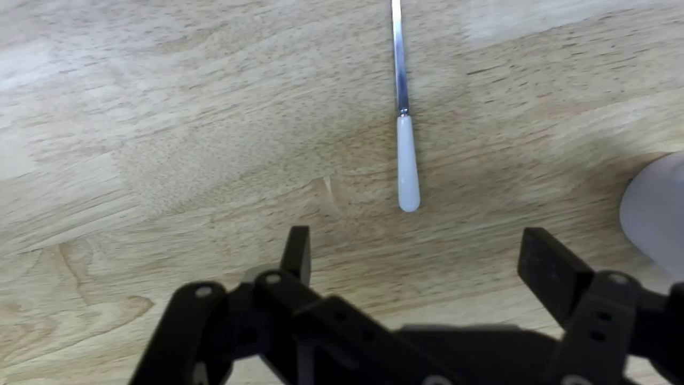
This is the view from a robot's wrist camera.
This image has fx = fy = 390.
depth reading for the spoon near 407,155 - 23.9 cm
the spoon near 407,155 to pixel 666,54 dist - 15.7 cm
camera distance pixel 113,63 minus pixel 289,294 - 12.8 cm
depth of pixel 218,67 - 23.5 cm
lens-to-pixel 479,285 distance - 27.4 cm
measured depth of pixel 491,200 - 25.5 cm
